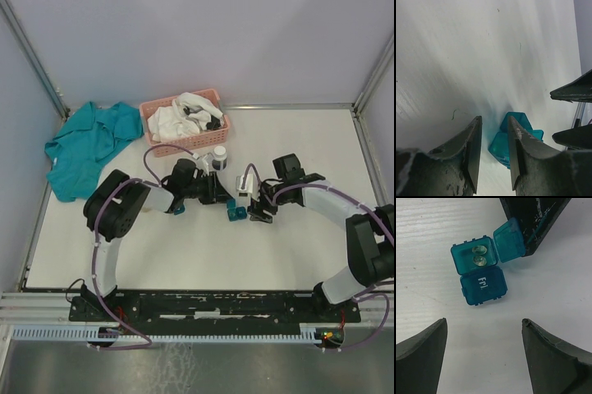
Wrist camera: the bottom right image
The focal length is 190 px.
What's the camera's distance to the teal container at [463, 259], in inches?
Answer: 6.4 in from the camera.
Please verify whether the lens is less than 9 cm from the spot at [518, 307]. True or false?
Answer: false
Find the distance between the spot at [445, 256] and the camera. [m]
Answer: 0.183 m.
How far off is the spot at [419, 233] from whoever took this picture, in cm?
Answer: Depth: 17.8 cm.
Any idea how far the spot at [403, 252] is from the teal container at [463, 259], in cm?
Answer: My estimate is 6.5 cm.
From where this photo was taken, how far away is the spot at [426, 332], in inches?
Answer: I'd estimate 4.3 in.
